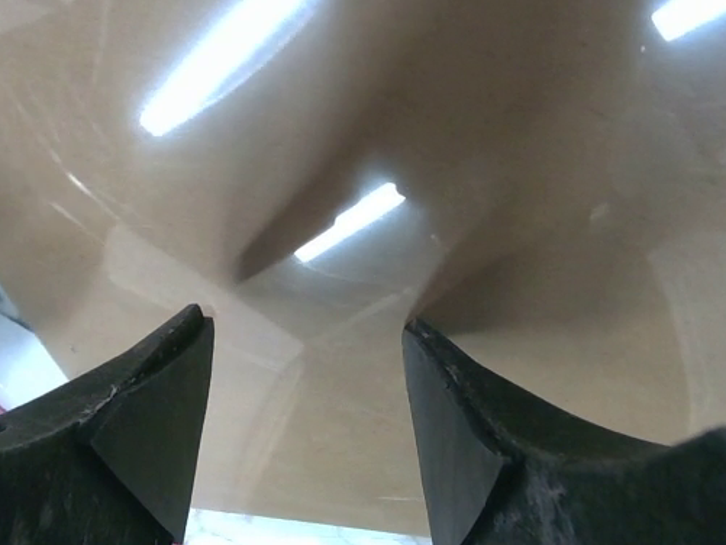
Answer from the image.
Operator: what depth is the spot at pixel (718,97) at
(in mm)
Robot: around 96 mm
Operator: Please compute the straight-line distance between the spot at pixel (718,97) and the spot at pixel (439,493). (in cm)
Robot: around 8.4 cm
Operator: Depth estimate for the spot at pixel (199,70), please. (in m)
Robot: around 0.112 m
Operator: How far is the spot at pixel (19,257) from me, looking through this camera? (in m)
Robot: around 0.164 m
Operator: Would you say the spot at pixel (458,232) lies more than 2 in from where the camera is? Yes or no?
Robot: yes
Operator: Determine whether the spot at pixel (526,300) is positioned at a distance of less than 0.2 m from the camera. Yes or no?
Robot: yes
